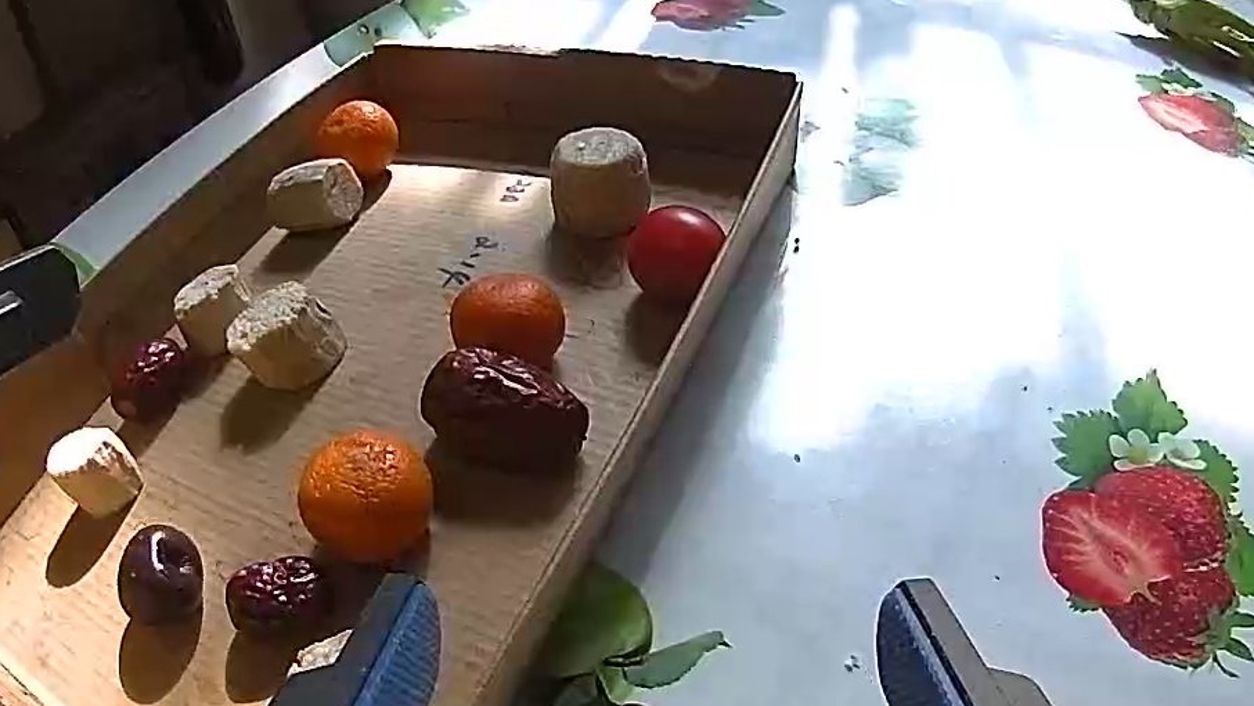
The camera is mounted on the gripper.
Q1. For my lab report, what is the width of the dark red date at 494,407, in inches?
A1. 1.1 in

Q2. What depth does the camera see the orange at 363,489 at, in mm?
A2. 185 mm

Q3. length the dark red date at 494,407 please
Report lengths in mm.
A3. 43 mm

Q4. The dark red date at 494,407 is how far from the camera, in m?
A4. 0.206 m

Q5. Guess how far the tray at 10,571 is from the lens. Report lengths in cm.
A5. 20.3 cm

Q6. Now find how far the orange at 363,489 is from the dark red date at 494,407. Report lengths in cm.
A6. 3.9 cm

